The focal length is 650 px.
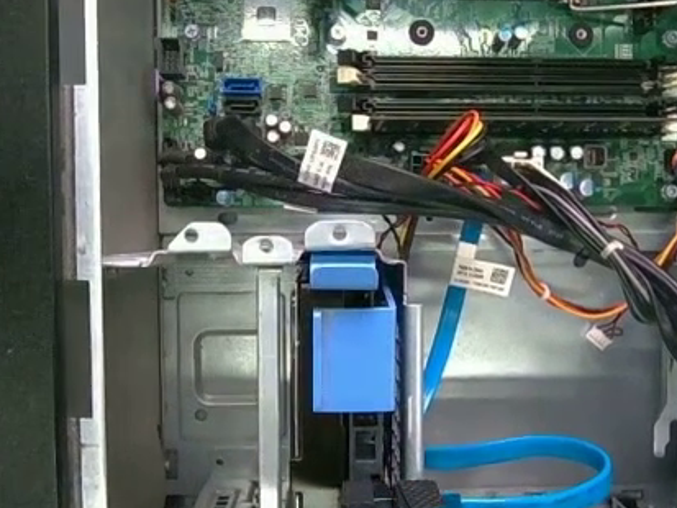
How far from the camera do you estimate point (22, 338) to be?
0.14 meters

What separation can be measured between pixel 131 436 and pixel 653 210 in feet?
0.83

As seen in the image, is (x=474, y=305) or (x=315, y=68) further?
(x=474, y=305)

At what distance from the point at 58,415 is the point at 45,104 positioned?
6.9 cm

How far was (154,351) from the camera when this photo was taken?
300 millimetres

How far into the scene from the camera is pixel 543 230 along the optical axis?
0.815 feet

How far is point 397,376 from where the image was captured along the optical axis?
17.0 cm

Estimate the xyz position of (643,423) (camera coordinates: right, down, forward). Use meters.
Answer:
(0.154, 0.086, 0.325)

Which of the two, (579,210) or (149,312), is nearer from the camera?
(579,210)

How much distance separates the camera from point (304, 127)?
29.9 cm

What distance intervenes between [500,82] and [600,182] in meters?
0.07

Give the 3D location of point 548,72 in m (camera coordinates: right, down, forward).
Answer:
(0.096, -0.083, 0.297)

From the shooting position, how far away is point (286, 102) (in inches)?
11.75

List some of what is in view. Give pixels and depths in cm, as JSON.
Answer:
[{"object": "disk", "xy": [351, 354], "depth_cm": 16.2}]

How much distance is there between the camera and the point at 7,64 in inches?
5.55

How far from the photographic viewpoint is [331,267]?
157 millimetres

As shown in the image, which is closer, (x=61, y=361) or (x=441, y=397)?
(x=61, y=361)

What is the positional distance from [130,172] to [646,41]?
241 mm
